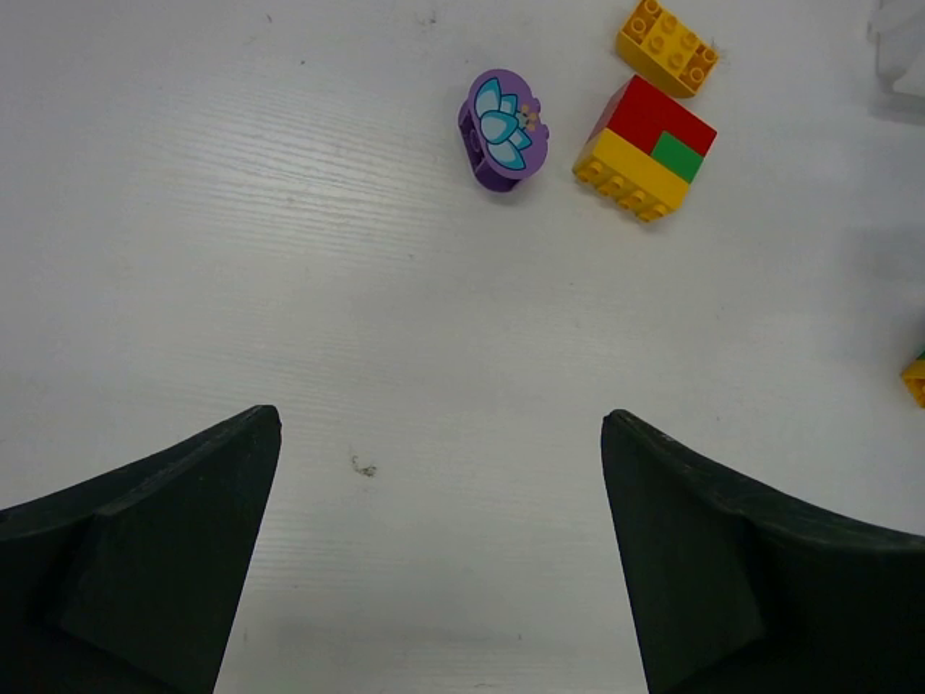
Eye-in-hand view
Operator: With left and right reversed by mistake, which of the yellow brick at (656, 44) or the purple lego at (506, 136) would be picked as 'the one on the left'?
Robot: the yellow brick
Operator: If this photo were flipped vertically, top to bottom, would the yellow brick at (656, 44) be on the left or right side of the purple lego at (506, 136)?
Robot: right
Operator: If the picture were flipped upside down, would the yellow brick at (656, 44) be below the orange-yellow brick at (617, 169)?
Robot: yes
